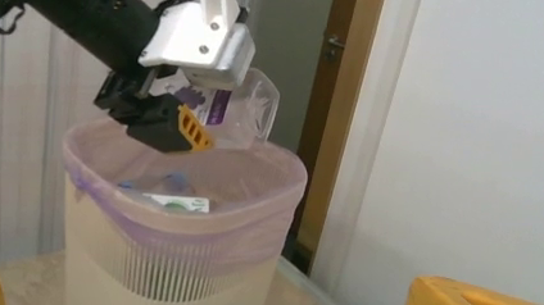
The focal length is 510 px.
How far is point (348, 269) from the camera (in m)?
0.921
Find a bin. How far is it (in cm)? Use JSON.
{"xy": [168, 286], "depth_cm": 48.6}
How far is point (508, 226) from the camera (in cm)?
67.7
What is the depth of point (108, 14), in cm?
35.9
